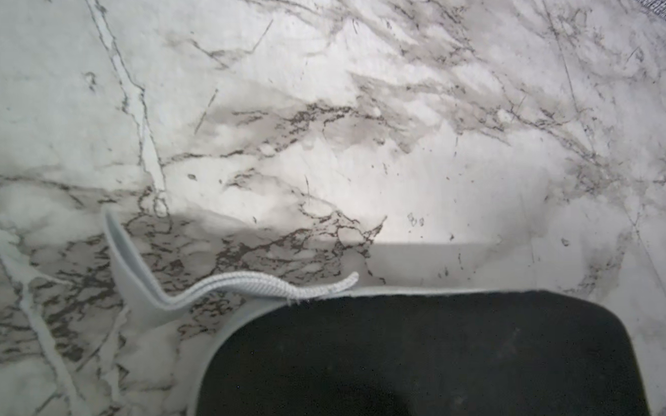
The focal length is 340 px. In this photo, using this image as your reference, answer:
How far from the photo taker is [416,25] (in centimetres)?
21.5

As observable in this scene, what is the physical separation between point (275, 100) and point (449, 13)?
0.150 m

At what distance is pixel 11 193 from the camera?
0.088m

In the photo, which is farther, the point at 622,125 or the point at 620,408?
the point at 622,125

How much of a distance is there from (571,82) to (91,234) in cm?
34.4

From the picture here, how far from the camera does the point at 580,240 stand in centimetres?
23.5

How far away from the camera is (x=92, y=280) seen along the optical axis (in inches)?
3.59

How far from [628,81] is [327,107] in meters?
0.352

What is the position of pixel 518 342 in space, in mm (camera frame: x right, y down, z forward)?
(58, 40, 111)

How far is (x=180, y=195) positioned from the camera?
112 mm

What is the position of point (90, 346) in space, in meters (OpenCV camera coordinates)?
(-0.068, 0.036, 0.086)

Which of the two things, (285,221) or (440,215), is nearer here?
(285,221)

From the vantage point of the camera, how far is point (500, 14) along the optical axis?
0.892 feet

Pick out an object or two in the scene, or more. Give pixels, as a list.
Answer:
- grey cord (248, 284)

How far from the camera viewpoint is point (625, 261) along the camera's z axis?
10.12 inches

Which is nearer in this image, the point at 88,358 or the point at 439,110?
the point at 88,358

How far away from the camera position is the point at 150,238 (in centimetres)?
10.3

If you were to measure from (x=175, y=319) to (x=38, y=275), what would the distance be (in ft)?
0.127
